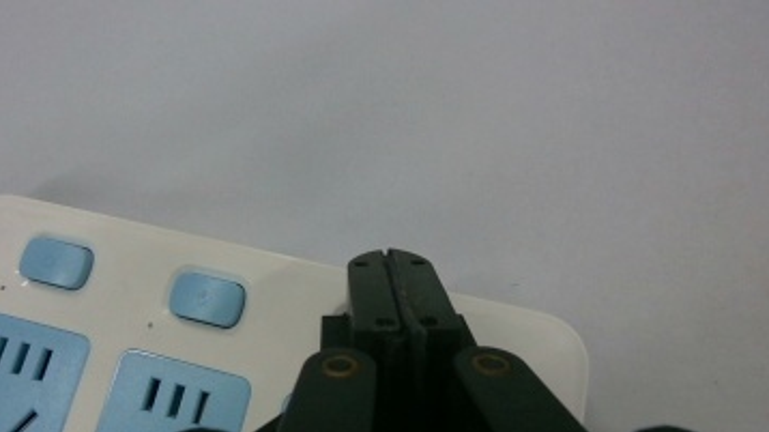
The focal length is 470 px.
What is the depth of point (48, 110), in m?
0.166
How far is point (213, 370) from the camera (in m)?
0.111
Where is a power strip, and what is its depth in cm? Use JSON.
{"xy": [114, 332], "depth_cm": 11.5}
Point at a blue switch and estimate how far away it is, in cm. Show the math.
Location: (54, 263)
Edge pixels: (50, 285), (62, 241)
Size in pixels = √((62 − 50)² + (285 − 241)²) = 46 px
True size ≈ 1.1 cm
Distance from the camera = focal length × true size ÷ size in pixels = 470 × 1.1 ÷ 46 = 11.2 cm
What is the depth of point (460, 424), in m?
0.070
